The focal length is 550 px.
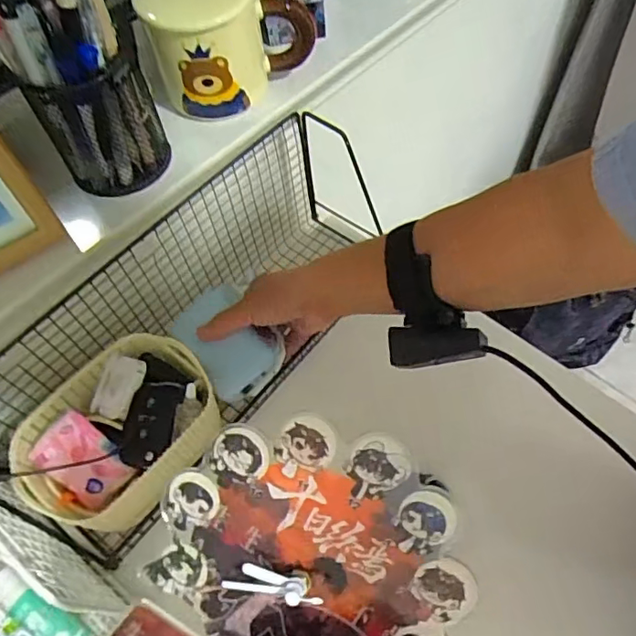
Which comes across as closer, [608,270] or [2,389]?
[608,270]

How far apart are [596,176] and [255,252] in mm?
374

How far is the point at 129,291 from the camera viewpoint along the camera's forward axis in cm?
46.9

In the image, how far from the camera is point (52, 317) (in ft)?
1.38

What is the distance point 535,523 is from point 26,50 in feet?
1.71

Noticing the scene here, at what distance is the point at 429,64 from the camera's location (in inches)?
27.06

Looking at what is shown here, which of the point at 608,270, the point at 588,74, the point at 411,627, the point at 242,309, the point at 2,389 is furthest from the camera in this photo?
the point at 588,74

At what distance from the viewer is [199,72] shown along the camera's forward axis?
43.3cm

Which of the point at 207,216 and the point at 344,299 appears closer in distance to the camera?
the point at 344,299

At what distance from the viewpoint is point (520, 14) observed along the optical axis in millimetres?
794

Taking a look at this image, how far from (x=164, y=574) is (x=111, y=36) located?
1.063 ft

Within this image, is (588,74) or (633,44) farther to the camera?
(588,74)

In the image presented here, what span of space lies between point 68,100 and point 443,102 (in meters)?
0.59

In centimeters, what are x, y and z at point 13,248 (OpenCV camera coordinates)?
(-21.2, -4.9, 39.6)

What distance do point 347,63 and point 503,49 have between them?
1.454 feet

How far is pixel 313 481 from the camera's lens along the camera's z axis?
0.761ft

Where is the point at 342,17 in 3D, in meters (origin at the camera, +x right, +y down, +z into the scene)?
(0.024, -0.291, 0.529)

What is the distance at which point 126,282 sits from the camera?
0.46 m

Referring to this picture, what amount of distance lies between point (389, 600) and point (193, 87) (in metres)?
0.39

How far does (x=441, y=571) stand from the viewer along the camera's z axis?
0.22m

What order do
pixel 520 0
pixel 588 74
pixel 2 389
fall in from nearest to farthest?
pixel 2 389, pixel 520 0, pixel 588 74

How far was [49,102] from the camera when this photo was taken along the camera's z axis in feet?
1.21

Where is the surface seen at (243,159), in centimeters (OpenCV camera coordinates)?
(-6.5, -14.0, 48.9)
